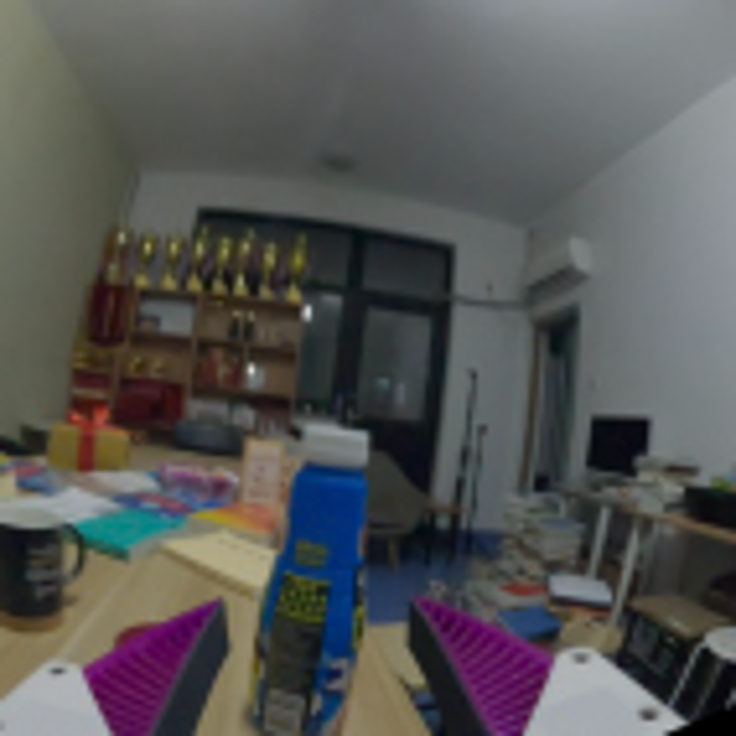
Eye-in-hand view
Estimate the extra distance from the camera to the dark mug at (33, 557) compared with the spot at (313, 588).
Answer:
0.07 m
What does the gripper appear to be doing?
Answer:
It seems to be reaching to grasp a blue bottle standing on the table.
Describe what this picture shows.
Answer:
A gripper with purple ridged fingers faces a blue bottle with a white cap on a cluttered wooden table, in a room with a shelf topped by gold trophies, dark-framed doors and piles of books.
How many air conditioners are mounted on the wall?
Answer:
Just one.
Point (132, 536): more than 0.3 m from the lens or not? (Y/N)
Answer:
Y
